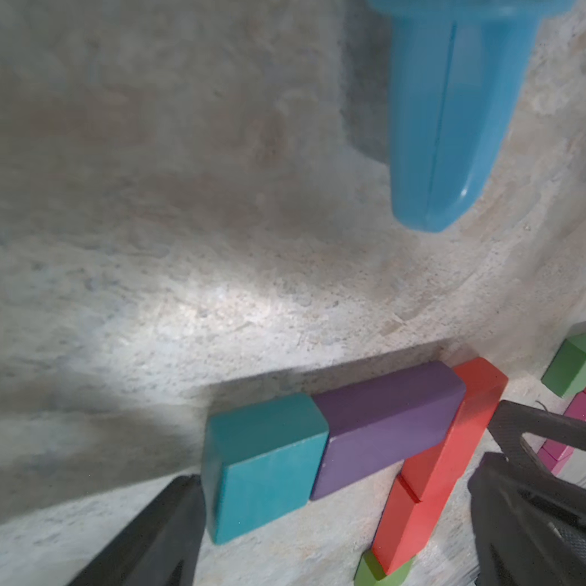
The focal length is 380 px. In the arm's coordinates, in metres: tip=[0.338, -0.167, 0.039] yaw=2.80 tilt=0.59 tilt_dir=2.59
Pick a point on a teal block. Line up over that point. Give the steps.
Teal block: at (266, 440)
Going straight down, the gripper lands at: (320, 454)
Gap right in the image: about -0.013 m
Gap up in the image: about 0.011 m
Image right, in the arm's axes = (cos(yaw), sin(yaw)) = (cos(2.80), sin(2.80)) = (-0.942, 0.335)
Image up, in the arm's axes = (-sin(yaw), cos(yaw)) = (-0.335, -0.942)
Move = gap right * image right + gap up * image up = -0.013 * (-0.942, 0.335) + 0.011 * (-0.335, -0.942) = (0.009, -0.015) m
Goal = tip + move = (0.338, -0.167) + (0.009, -0.015) = (0.347, -0.182) m
Length of the move = sqrt(0.009^2 + (-0.015)^2) = 0.017 m
Lined up before the move (within 0.02 m)? 0.017 < 0.02, so yes
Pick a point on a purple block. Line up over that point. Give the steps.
Purple block: at (390, 415)
Going straight down, the gripper lands at: (320, 454)
Gap right in the image: about 0.024 m
Gap up in the image: about -0.002 m
Image right, in the arm's axes = (cos(yaw), sin(yaw)) = (cos(2.80), sin(2.80)) = (-0.942, 0.335)
Image up, in the arm's axes = (-sin(yaw), cos(yaw)) = (-0.335, -0.942)
Move = gap right * image right + gap up * image up = 0.024 * (-0.942, 0.335) + (-0.002) * (-0.335, -0.942) = (-0.022, 0.010) m
Goal = tip + move = (0.338, -0.167) + (-0.022, 0.010) = (0.316, -0.157) m
Length of the move = sqrt((-0.022)^2 + 0.010^2) = 0.024 m
Lined up before the move (within 0.02 m)? 0.024 >= 0.02, so no
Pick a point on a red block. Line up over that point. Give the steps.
Red block: at (431, 471)
Going straight down, the gripper lands at: (320, 454)
Gap right in the image: about 0.051 m
Gap up in the image: about -0.057 m
Image right, in the arm's axes = (cos(yaw), sin(yaw)) = (cos(2.80), sin(2.80)) = (-0.942, 0.335)
Image up, in the arm's axes = (-sin(yaw), cos(yaw)) = (-0.335, -0.942)
Move = gap right * image right + gap up * image up = 0.051 * (-0.942, 0.335) + (-0.057) * (-0.335, -0.942) = (-0.029, 0.071) m
Goal = tip + move = (0.338, -0.167) + (-0.029, 0.071) = (0.309, -0.096) m
Length of the move = sqrt((-0.029)^2 + 0.071^2) = 0.077 m
Lined up before the move (within 0.02 m)? 0.077 >= 0.02, so no
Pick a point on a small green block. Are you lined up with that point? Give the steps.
Small green block: at (581, 353)
Going straight down, the gripper lands at: (320, 454)
Gap right in the image: about 0.164 m
Gap up in the image: about -0.055 m, after correcting for the viewing angle (in raw pixels, the point is above the landing spot)
Image right, in the arm's axes = (cos(yaw), sin(yaw)) = (cos(2.80), sin(2.80)) = (-0.942, 0.335)
Image up, in the arm's axes = (-sin(yaw), cos(yaw)) = (-0.335, -0.942)
Move = gap right * image right + gap up * image up = 0.164 * (-0.942, 0.335) + (-0.055) * (-0.335, -0.942) = (-0.136, 0.107) m
Goal = tip + move = (0.338, -0.167) + (-0.136, 0.107) = (0.202, -0.060) m
Length of the move = sqrt((-0.136)^2 + 0.107^2) = 0.173 m
Lined up (within 0.02 m)? 0.173 >= 0.02, so no
